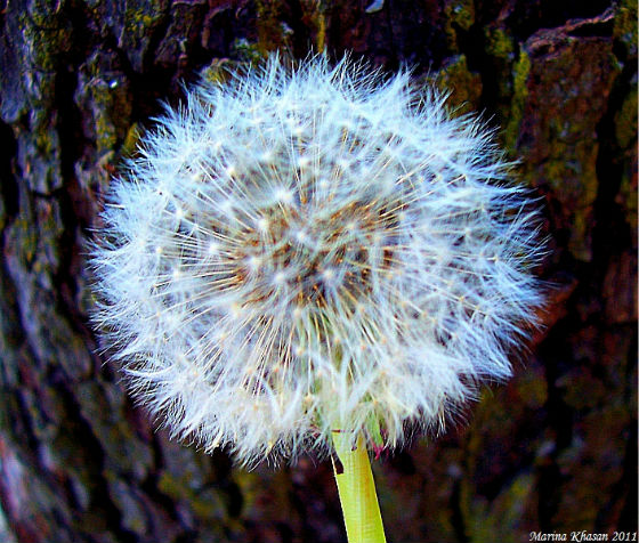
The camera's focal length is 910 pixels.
- How wide is the dandelion seed located at (315, 262) from the gripper's point of view? Tell me briefly.
- That'd be about 0.046 meters.
- Estimate how far from the lens the dandelion seed located at (315, 262) is. Tell me briefly.
- Close to 0.090 meters.
